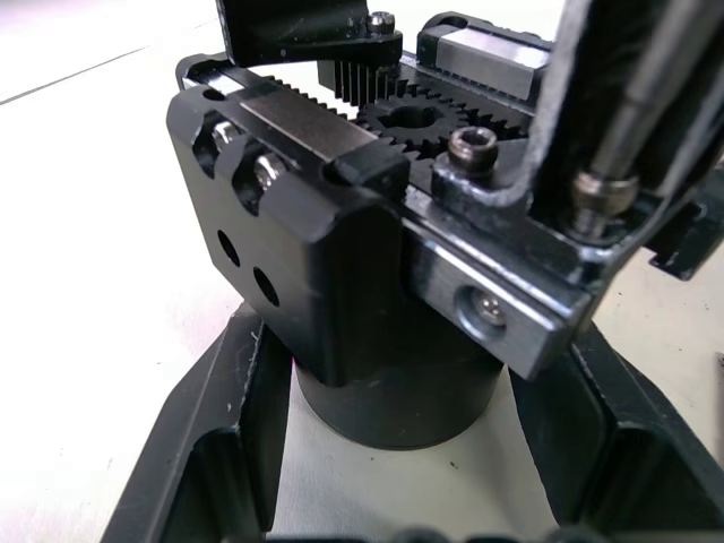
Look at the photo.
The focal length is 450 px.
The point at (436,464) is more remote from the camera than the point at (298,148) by 1.4 inches.
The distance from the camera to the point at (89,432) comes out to 3.6 inches.
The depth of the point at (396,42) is 2.9 inches.
